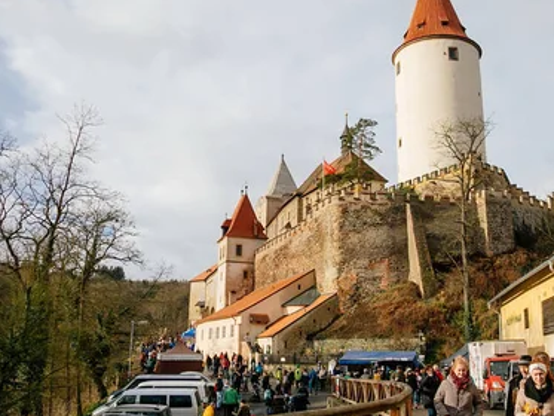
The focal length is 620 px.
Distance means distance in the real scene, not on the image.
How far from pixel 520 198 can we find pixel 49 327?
32.4 meters

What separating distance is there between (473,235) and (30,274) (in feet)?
90.8

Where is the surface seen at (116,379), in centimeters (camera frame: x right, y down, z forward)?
(-947, 1017, 3694)

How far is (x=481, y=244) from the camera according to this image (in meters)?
39.8

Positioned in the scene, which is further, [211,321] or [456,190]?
[211,321]

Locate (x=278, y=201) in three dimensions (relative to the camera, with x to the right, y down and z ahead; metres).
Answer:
(0.23, -0.80, 73.91)

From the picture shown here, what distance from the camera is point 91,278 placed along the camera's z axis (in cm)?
2982

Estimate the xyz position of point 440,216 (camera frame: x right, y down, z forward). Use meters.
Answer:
(11.27, 0.56, 41.87)

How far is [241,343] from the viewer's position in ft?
154

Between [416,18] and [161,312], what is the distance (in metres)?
38.7

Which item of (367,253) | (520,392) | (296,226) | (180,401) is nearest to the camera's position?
(520,392)

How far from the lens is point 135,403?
1981cm

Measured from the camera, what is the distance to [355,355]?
3211 cm

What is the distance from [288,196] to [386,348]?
4013 cm

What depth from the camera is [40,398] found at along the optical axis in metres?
21.3

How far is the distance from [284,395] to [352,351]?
9.03 m

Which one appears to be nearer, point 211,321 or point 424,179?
point 424,179

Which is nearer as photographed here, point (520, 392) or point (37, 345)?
point (520, 392)

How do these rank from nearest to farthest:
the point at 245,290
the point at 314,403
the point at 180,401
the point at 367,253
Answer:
the point at 180,401
the point at 314,403
the point at 367,253
the point at 245,290

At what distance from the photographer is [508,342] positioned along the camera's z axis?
2383 centimetres

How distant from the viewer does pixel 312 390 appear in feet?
107

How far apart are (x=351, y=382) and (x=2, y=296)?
1317cm

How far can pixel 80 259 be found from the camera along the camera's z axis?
2731 cm
